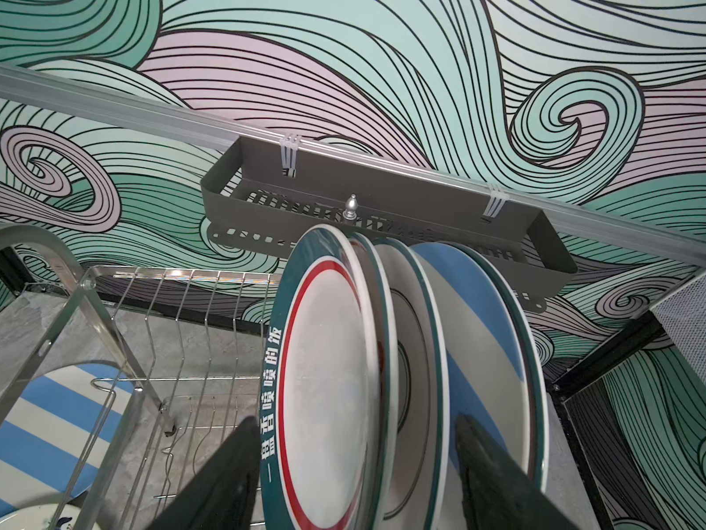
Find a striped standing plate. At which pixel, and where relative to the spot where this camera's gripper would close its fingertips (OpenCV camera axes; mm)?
(472, 320), offset (67, -20, 73)

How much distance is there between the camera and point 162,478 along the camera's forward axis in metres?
0.440

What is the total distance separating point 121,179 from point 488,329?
55.9 cm

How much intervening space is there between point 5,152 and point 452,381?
0.683 meters

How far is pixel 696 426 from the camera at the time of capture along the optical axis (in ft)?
1.492

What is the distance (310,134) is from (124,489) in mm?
529

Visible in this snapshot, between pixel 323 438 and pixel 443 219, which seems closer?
pixel 323 438

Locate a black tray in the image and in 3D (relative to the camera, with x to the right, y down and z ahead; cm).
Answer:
[378, 183], at (3.5, -9.9, 38.8)

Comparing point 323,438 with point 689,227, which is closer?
point 323,438

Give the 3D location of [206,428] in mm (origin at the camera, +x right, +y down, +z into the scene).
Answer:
(-238, 249, 492)

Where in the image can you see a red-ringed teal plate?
(324, 366)

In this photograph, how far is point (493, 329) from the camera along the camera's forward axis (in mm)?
152

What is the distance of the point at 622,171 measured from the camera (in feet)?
1.251

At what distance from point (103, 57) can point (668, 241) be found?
0.766 m

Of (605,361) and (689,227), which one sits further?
(605,361)

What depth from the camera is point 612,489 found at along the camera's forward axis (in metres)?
0.557

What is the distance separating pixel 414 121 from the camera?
370 mm

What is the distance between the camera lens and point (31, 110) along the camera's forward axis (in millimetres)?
408

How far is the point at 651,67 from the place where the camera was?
0.309 meters

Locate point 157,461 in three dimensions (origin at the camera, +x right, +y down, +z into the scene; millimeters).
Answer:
(-292, 275, 452)
